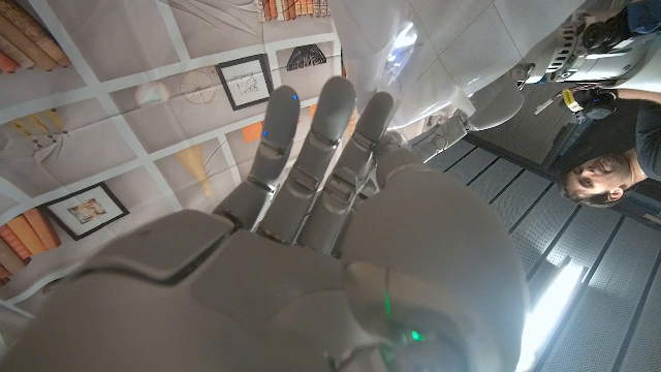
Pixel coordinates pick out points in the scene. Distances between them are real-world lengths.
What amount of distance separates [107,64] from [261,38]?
277 mm

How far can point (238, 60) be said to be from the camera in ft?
1.635

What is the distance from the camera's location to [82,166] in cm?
44.7

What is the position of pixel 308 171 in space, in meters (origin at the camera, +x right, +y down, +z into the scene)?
(-0.013, -0.010, 0.110)

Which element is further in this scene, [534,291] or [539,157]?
[539,157]

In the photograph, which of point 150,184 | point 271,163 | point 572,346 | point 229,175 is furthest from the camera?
point 572,346

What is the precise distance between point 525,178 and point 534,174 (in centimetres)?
10.0

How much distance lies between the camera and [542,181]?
1832 millimetres

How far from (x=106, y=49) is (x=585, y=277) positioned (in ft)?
7.360

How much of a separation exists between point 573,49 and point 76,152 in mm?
743

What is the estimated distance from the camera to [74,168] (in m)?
0.442

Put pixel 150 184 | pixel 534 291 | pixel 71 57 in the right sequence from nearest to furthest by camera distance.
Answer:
pixel 71 57, pixel 150 184, pixel 534 291

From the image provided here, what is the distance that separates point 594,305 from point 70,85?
2.225 m

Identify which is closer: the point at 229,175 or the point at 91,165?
the point at 91,165

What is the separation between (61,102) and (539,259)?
213.2 centimetres

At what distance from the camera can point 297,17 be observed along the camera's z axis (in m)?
0.520

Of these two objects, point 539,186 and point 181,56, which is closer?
point 181,56

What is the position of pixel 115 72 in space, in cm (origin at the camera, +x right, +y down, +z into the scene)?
(-38.8, -19.8, 40.5)

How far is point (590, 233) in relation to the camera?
155.6 cm

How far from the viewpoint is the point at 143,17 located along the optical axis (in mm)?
388

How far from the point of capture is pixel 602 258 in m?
1.441

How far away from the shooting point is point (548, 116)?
1.799 m

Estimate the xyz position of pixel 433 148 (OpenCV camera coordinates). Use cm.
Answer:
(10.6, -4.5, 24.7)
